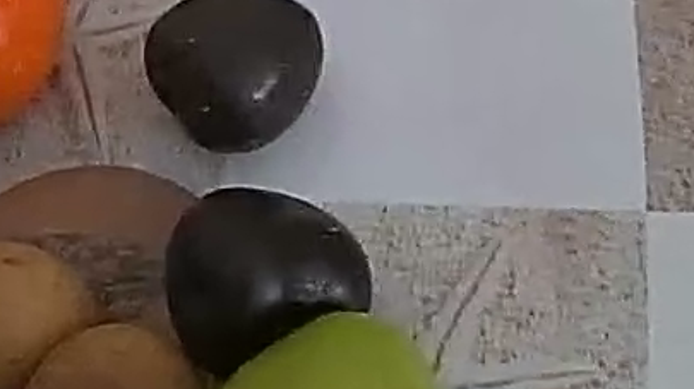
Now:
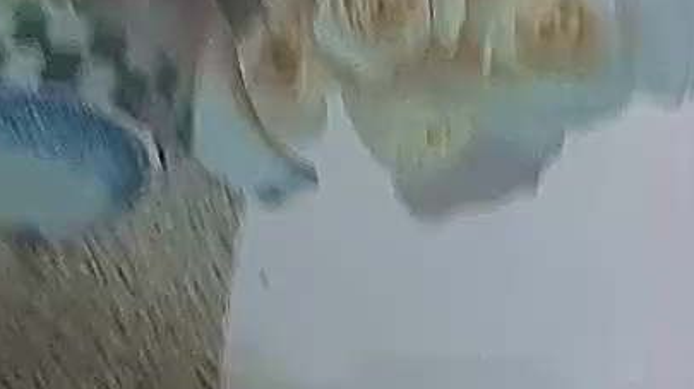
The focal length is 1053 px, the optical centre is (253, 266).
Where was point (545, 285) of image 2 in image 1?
out of view
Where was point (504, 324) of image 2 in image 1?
out of view
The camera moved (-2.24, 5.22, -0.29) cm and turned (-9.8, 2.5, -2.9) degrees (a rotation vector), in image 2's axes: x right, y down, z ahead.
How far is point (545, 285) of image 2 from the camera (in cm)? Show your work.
In image 1: out of view, so can't triangulate
Depth ≈ 14.0 cm
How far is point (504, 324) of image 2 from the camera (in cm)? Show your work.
In image 1: out of view, so can't triangulate
Depth ≈ 14.0 cm
